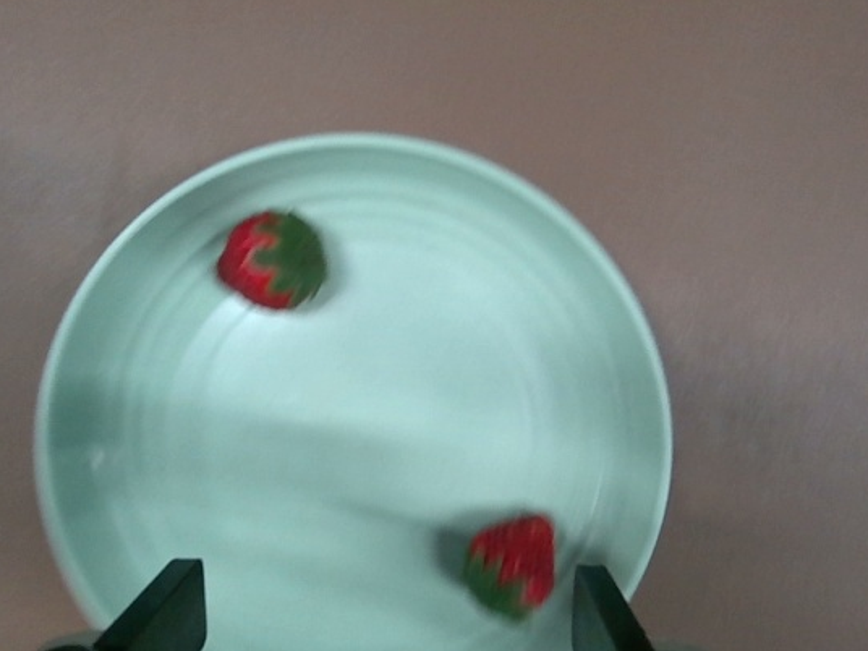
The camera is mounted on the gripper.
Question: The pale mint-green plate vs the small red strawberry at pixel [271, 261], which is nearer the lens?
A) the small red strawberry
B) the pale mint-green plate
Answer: A)

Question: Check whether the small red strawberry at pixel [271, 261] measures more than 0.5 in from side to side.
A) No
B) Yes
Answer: B)

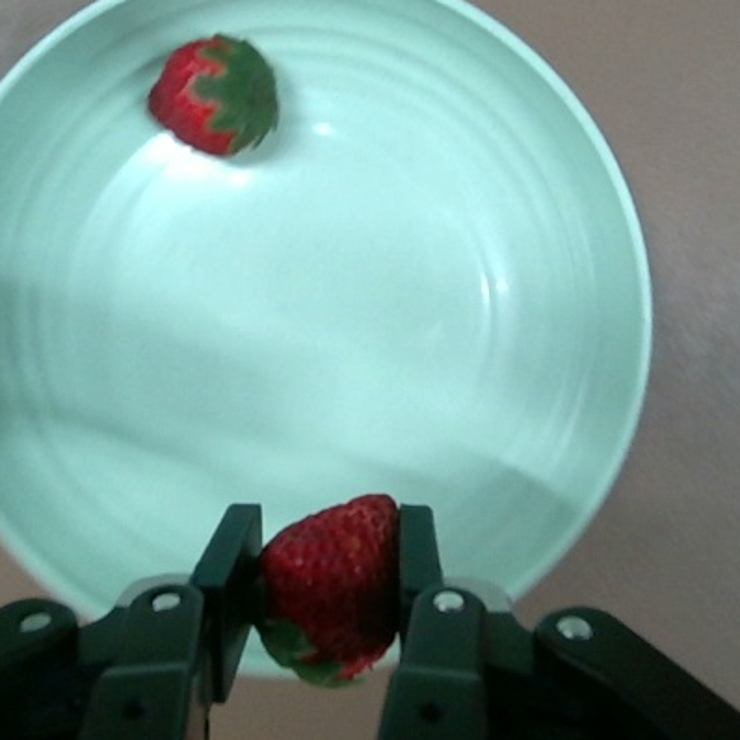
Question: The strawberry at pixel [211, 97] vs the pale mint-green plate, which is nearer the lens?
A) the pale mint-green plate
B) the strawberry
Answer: B)

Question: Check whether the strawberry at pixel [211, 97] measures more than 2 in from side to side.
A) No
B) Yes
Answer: A)

